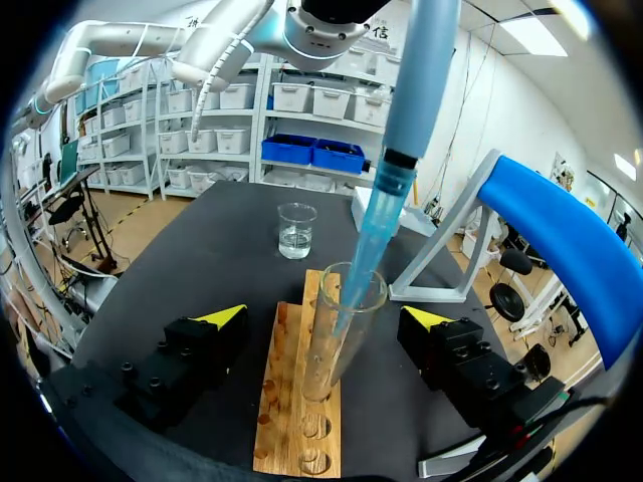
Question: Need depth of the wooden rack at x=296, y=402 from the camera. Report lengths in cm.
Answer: 14.5 centimeters, roughly.

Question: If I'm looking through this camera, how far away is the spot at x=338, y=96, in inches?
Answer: Roughly 51.7 inches from the viewpoint.

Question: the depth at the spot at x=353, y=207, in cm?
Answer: Roughly 55.2 centimeters.

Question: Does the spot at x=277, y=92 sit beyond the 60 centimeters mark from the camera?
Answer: yep

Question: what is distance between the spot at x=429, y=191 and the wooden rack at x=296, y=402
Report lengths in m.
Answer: Just about 2.621 meters.

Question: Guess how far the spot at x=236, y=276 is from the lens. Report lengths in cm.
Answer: The camera is 31.7 centimeters from the spot at x=236, y=276.

